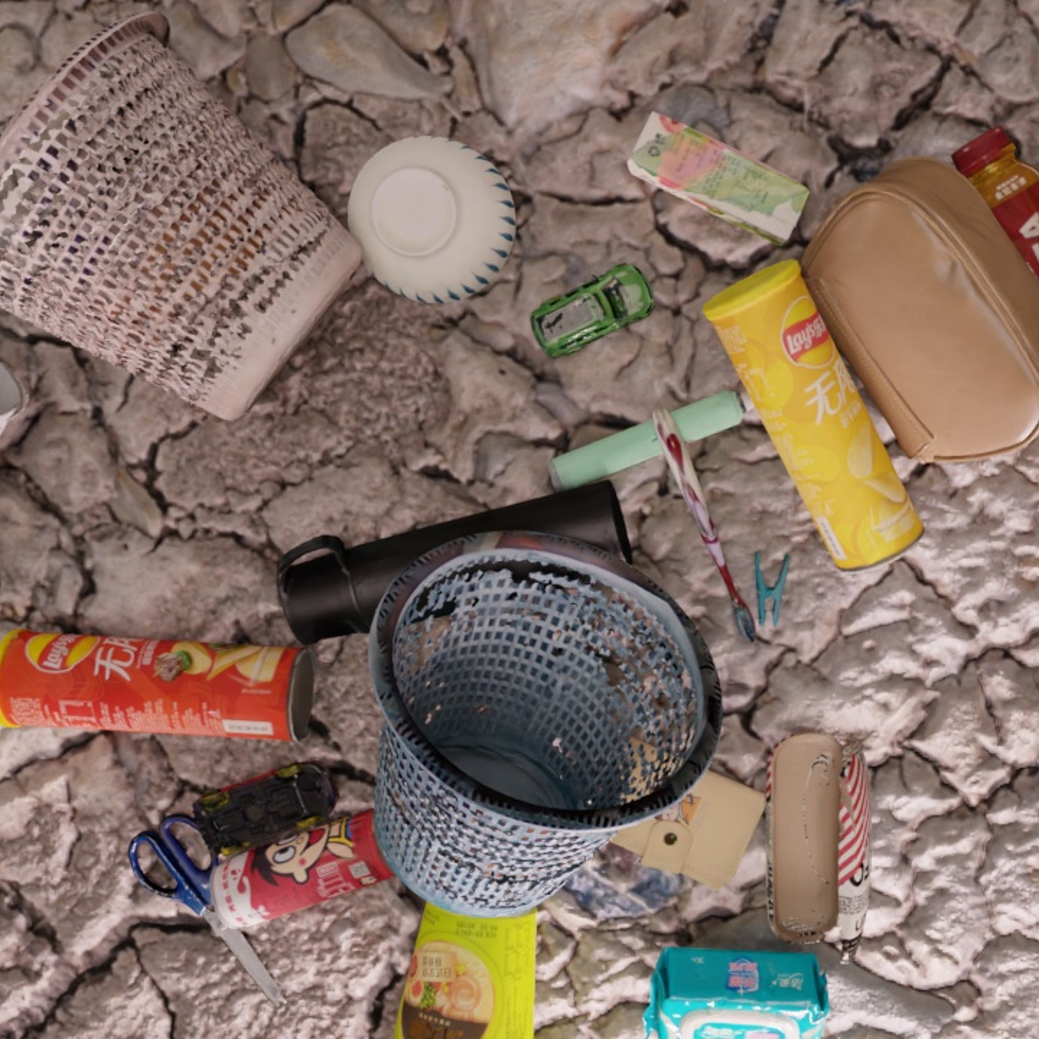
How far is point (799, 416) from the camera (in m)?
0.88
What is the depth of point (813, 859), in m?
0.93
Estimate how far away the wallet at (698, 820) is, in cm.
98.7
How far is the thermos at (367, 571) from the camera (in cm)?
93.6
